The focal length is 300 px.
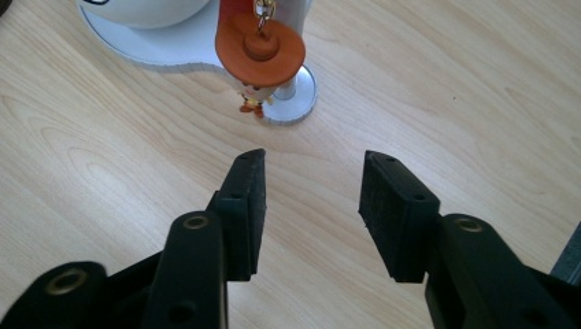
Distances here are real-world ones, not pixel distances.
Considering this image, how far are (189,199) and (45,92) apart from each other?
0.523ft

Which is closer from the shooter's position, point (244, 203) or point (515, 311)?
point (515, 311)

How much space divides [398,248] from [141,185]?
234 mm

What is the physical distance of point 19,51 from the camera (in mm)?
263

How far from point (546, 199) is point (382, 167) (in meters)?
0.27

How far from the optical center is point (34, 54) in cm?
26.4

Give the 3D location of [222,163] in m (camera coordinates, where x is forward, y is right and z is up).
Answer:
(0.259, -0.058, 0.000)

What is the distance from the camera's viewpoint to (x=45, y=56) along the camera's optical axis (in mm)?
264

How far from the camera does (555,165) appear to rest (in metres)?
0.27

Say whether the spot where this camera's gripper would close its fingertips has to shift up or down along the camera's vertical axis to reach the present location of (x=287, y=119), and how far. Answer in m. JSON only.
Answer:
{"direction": "up", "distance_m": 0.044}

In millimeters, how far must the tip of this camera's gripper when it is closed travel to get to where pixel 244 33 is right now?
79

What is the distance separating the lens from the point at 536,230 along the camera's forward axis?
0.26m

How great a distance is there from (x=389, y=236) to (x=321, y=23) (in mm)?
246

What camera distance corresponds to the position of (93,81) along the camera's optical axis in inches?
10.35

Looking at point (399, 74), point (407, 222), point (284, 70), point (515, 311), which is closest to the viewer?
point (515, 311)

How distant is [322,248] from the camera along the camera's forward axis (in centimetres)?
25.5

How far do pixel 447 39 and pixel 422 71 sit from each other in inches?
1.68

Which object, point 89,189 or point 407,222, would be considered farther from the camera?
point 89,189

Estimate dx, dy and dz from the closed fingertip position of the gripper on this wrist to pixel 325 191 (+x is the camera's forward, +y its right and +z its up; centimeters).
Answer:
(14.8, 2.2, -1.7)

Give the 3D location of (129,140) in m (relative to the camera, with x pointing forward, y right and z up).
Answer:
(0.258, -0.140, 0.021)

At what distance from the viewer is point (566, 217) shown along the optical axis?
0.27 metres

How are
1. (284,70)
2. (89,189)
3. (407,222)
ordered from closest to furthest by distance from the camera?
(407,222)
(284,70)
(89,189)

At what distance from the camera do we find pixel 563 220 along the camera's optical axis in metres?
0.27

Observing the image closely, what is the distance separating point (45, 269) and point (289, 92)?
0.812 ft

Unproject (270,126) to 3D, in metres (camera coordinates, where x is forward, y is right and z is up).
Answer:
(0.265, -0.017, 0.033)

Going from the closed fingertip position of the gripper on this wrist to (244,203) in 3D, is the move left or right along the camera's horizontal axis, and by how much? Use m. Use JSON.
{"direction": "left", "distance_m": 0.020}

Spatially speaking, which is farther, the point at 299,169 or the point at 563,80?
the point at 563,80
